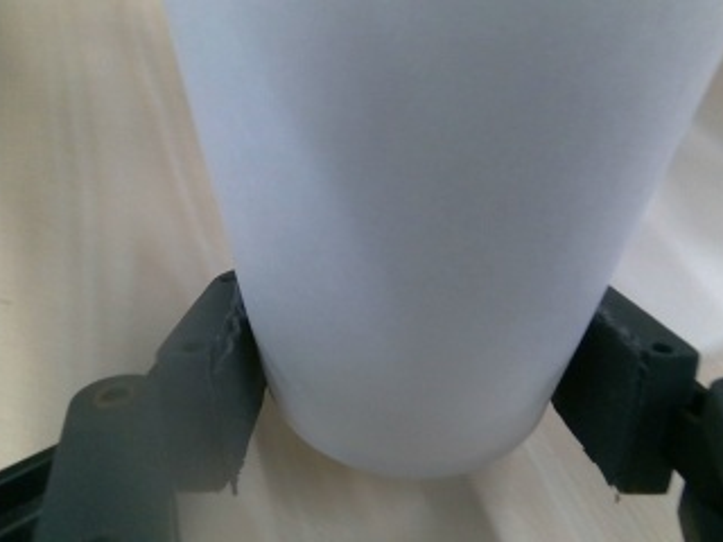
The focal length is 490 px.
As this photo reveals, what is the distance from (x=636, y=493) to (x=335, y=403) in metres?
0.047

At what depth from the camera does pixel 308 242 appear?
0.052 m

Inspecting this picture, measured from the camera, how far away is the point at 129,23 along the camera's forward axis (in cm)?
18.0

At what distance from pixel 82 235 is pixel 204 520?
3.11 inches

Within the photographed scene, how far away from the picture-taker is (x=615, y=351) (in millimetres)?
73

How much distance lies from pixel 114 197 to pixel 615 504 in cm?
14.8

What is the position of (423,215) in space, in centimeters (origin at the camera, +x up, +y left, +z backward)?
(0.5, -0.6, -4.6)

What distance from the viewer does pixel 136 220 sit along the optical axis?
132 mm

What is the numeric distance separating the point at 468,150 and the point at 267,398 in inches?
2.64

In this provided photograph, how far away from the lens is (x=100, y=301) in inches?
4.60

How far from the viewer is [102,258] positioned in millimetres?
123

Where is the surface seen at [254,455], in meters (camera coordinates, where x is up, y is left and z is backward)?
(-0.039, 0.023, -0.103)

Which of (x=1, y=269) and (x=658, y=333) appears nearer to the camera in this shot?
(x=658, y=333)

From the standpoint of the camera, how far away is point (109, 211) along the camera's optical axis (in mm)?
132

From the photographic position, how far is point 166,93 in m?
0.163

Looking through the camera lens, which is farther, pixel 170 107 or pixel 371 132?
pixel 170 107

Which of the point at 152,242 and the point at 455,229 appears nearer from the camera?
the point at 455,229

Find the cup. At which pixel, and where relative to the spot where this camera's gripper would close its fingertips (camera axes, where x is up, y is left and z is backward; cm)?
(434, 215), offset (1.2, 0.1, 6.6)
